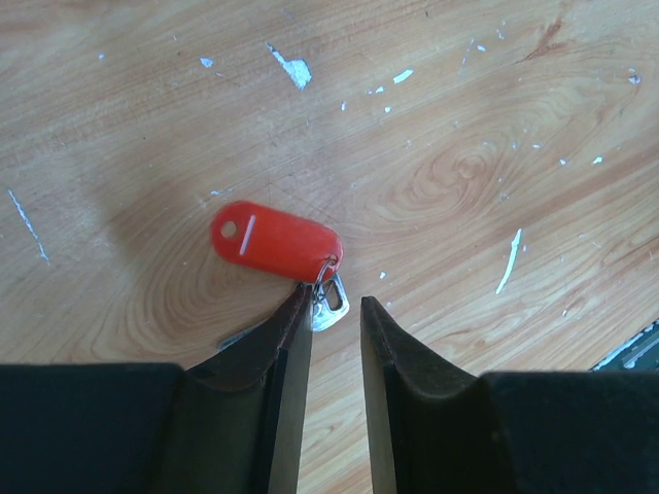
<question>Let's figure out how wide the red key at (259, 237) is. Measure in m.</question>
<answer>About 0.022 m across.</answer>
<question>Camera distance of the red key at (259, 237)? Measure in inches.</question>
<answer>Close to 5.5 in.</answer>
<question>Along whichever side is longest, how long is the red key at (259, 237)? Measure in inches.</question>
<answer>I'd say 1.9 in.</answer>
